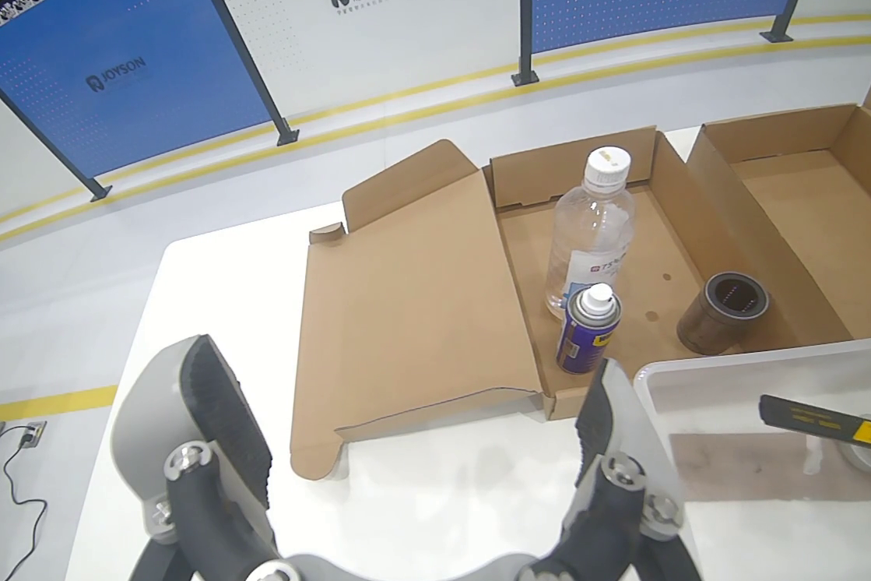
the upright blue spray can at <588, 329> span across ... 1.6 in
